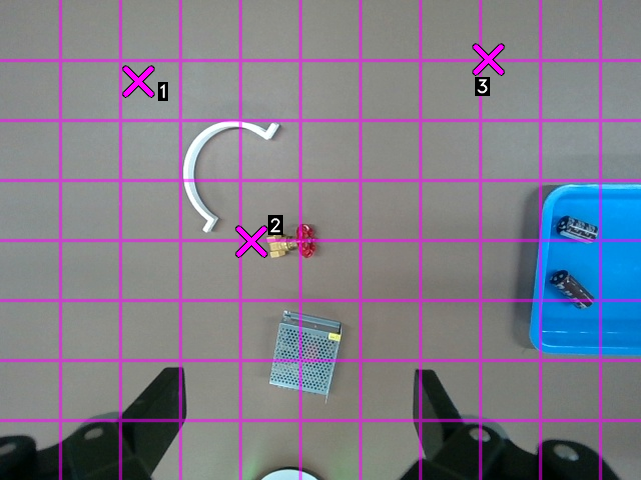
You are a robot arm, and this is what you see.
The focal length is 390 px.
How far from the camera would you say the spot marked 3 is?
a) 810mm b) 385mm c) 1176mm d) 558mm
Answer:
d)
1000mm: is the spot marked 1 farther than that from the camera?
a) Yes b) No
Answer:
b)
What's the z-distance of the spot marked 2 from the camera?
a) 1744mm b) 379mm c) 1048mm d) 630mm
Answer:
d)
